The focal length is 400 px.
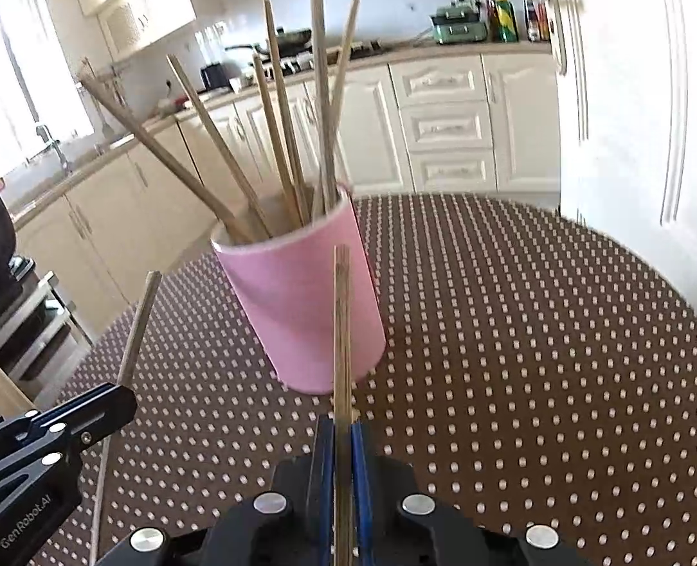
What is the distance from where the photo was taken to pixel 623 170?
1.396ft

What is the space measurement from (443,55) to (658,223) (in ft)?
4.033

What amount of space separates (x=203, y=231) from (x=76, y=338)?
4.099 ft

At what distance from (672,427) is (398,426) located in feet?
0.489

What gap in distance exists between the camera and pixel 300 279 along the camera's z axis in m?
0.178

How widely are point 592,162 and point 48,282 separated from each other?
1.050 metres

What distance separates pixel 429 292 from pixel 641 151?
0.352m

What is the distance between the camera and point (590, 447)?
152 millimetres

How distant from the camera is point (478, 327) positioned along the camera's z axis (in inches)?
9.21

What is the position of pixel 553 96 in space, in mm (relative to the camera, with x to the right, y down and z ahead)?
(764, -724, 1244)

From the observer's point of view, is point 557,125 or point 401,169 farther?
point 401,169

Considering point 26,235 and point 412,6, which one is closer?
point 26,235

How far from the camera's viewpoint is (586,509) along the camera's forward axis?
0.422ft

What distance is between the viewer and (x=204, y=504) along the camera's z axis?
175 mm

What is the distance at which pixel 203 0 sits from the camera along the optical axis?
1.567 meters

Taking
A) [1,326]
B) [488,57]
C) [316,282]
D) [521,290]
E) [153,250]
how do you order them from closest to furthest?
[316,282] → [521,290] → [1,326] → [488,57] → [153,250]

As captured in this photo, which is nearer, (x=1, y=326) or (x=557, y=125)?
(x=1, y=326)

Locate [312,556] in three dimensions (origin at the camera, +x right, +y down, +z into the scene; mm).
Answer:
(-6, 49, 60)

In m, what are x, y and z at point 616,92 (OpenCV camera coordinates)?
(0.347, -0.262, 0.390)

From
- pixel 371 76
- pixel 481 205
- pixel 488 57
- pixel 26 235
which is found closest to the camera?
pixel 481 205

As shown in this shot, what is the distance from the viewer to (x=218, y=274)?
0.369 meters

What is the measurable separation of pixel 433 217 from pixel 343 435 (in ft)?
0.922

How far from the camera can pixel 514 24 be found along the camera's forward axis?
123.5cm
